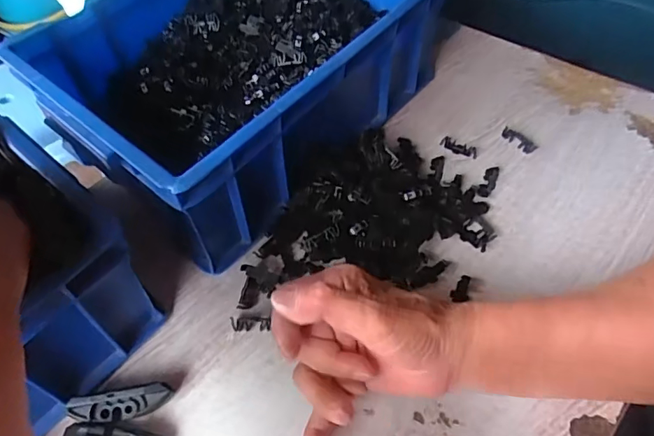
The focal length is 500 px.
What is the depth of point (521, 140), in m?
0.472
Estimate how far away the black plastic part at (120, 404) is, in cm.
34.4
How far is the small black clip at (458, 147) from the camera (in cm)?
47.5
